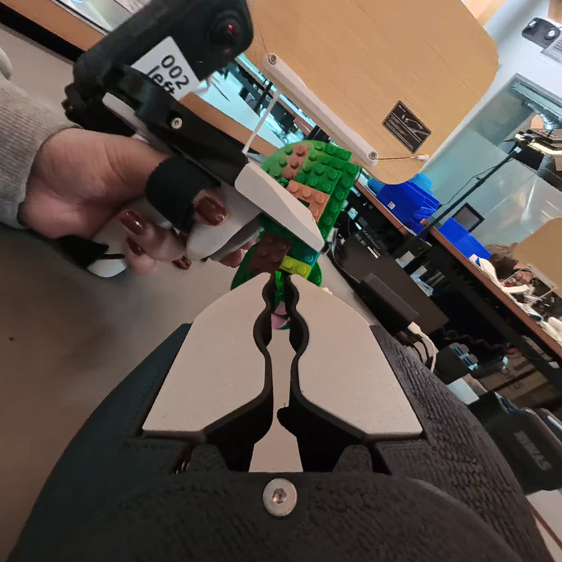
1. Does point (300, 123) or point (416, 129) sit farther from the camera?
Point (300, 123)
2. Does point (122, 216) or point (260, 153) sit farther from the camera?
Point (260, 153)
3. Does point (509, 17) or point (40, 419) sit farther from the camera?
Point (509, 17)
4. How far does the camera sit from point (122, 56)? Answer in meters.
About 0.172m
